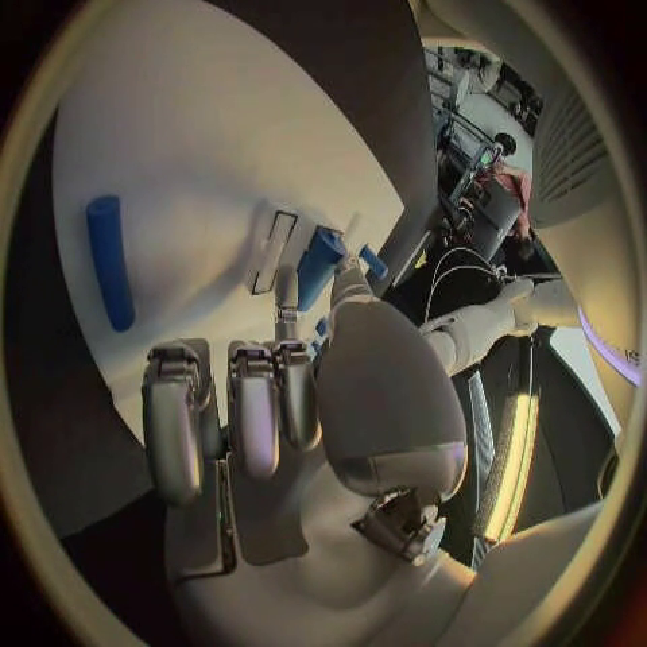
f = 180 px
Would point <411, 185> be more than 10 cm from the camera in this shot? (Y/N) Y
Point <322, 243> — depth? 12.7 cm
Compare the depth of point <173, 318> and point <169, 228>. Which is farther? point <173, 318>
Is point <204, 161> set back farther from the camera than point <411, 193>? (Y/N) N
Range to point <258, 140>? 7.2 cm
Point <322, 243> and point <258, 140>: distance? 7.1 cm
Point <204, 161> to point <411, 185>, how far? 30.1 cm
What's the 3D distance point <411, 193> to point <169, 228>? 34.3 cm
